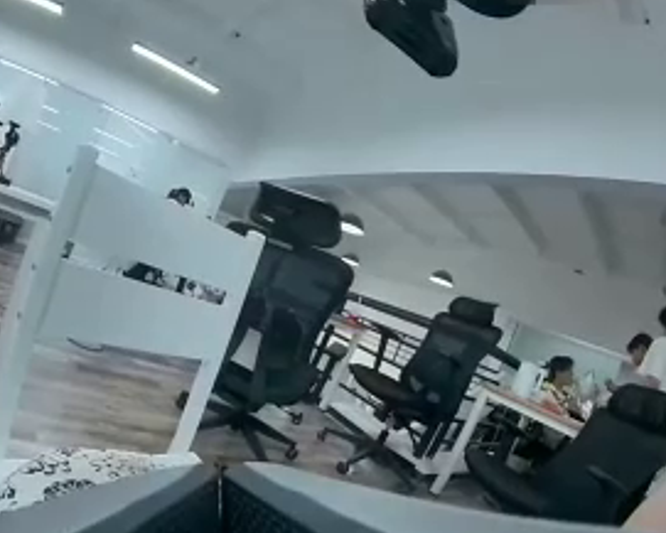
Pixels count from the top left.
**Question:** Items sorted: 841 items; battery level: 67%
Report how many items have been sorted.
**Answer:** 841 items have been sorted.

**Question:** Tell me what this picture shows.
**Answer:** It shows a tilted view of an office with black swivel chairs, a white chair back in the foreground, white-legged tables, and a few people in the background.

**Question:** What's the distance to the chair @ (116, 278) from the camera position? Give it in m. Roughly is fine.
**Answer:** 0.4

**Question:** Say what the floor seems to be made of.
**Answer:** It seems to be made of wood or wood-look planks.

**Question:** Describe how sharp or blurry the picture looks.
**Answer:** The picture is somewhat soft and blurry, with little fine detail.

